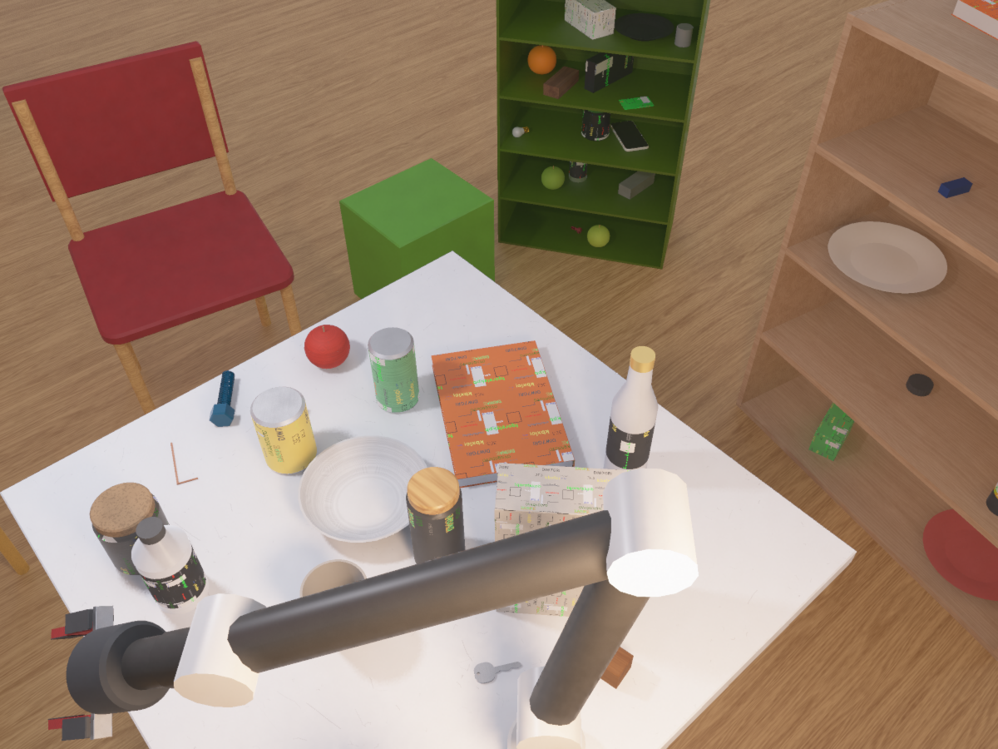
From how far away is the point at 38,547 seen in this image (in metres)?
1.16

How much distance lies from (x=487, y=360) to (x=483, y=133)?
6.972 feet

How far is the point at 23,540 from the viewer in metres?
2.06

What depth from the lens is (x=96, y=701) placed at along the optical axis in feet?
2.56

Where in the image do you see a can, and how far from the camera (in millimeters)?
(284, 429), 1167 millimeters

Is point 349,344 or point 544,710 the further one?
point 349,344

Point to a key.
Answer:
[491, 671]

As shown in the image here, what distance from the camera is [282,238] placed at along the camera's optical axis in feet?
9.37

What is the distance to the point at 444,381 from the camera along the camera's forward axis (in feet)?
4.37

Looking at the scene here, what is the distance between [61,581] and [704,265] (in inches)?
83.32

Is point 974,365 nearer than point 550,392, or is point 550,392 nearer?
point 550,392

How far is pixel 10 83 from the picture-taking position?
3.58 m

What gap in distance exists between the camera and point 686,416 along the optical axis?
231.6 cm

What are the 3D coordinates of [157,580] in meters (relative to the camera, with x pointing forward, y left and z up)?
(1.030, 0.402, -0.243)

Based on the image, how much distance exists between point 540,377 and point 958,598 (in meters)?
1.22

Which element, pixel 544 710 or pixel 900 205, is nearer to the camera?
pixel 544 710

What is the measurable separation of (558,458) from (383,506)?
0.25 metres

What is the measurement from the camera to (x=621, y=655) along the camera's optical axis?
101.4 cm

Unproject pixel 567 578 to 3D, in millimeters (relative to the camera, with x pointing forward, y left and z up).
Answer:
(643, -50, -150)
